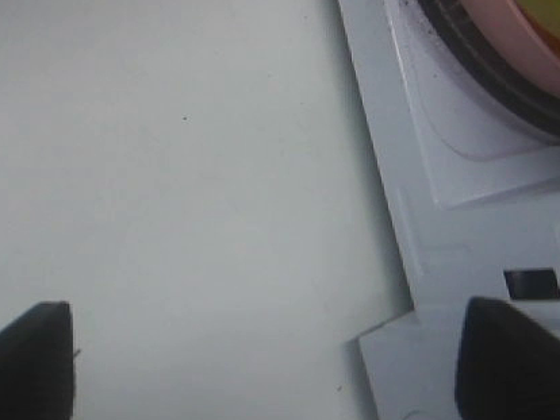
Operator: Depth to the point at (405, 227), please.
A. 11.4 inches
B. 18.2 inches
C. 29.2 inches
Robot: A
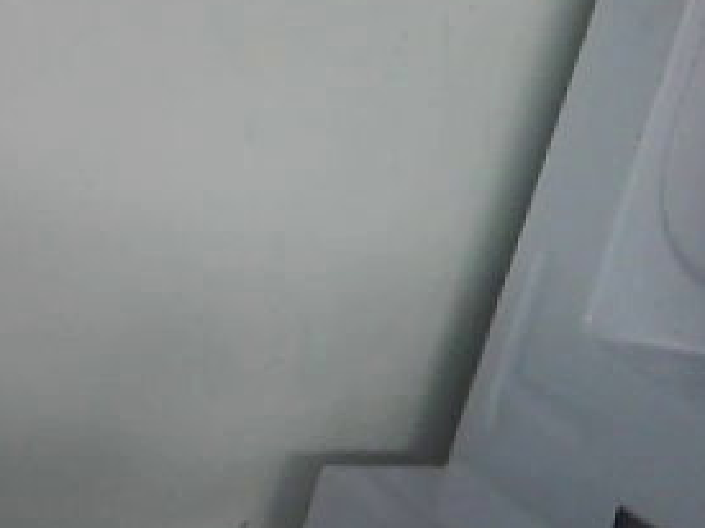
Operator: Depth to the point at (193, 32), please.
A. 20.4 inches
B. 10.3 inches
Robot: B
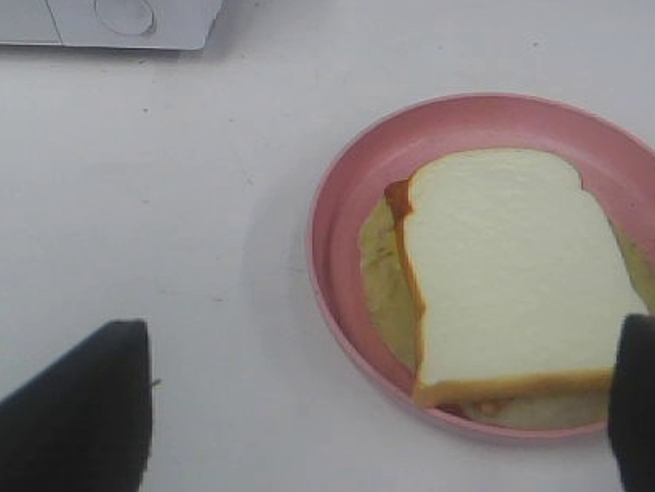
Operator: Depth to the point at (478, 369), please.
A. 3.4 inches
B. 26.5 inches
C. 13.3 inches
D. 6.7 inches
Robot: C
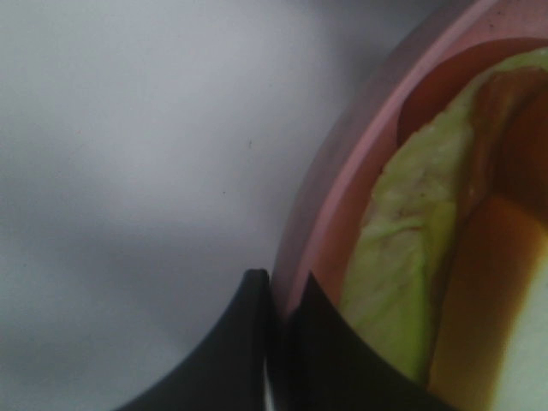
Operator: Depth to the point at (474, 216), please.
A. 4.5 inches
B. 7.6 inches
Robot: A
